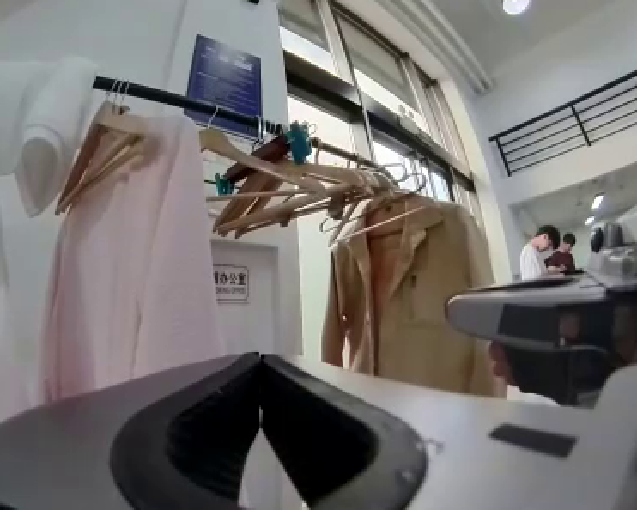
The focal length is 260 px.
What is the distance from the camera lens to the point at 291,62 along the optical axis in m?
1.545

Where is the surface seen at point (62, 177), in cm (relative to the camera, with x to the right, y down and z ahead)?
(-33.9, -10.0, 23.2)

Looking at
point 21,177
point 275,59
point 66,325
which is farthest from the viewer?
point 275,59

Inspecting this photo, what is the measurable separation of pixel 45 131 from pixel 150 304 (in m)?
0.253

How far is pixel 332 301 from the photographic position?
0.888m

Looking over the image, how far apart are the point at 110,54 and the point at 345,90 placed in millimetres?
1749

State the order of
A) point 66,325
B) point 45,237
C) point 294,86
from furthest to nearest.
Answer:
point 294,86, point 45,237, point 66,325

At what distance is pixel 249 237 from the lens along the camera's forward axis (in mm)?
803

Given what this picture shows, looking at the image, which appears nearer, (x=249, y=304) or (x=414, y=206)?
(x=414, y=206)

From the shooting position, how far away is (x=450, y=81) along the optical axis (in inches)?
153.92

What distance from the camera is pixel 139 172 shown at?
22.8 centimetres

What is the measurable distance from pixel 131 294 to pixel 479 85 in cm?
626.1

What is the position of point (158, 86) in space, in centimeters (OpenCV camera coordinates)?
(-52.1, -57.6, 65.8)

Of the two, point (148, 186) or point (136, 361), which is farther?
point (148, 186)

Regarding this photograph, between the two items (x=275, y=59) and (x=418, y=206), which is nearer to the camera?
(x=418, y=206)

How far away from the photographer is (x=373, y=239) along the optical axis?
2.624 feet

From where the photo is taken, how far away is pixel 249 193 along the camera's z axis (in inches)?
22.37

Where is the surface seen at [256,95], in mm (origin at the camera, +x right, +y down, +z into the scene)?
(-229, -649, 911)

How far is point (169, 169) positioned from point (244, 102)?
2.751 ft

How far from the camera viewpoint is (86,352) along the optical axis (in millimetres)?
247

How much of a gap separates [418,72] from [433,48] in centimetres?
47.5

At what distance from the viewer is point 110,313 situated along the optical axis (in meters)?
0.217

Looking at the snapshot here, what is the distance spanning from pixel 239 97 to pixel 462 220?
0.862 m
